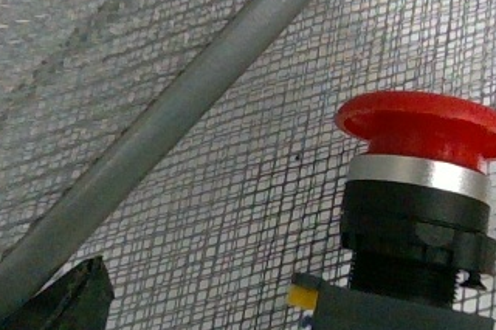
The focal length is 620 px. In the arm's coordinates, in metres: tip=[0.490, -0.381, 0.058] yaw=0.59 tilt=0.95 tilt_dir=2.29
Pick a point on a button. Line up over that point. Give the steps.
Button: at (430, 127)
Where the gripper would land: (357, 272)
Gap right in the picture ≈ 0.014 m
Gap up in the picture ≈ 0.024 m
Picture right, in the arm's axes = (cos(yaw), sin(yaw)) = (cos(0.59), sin(0.59)) = (0.831, 0.556)
Picture up, in the arm's axes = (-sin(yaw), cos(yaw)) = (-0.556, 0.831)
Move = gap right × picture right + gap up × picture up = 0.014 × (0.831, 0.556) + 0.024 × (-0.556, 0.831) = (-0.002, 0.028) m
Target = tip + move = (0.490, -0.381) + (-0.002, 0.028) = (0.488, -0.353) m
Distance to move = √((-0.002)² + 0.028²) = 0.028 m
Lined up before the move (within 0.02 m)? 0.028 ≥ 0.02, so no
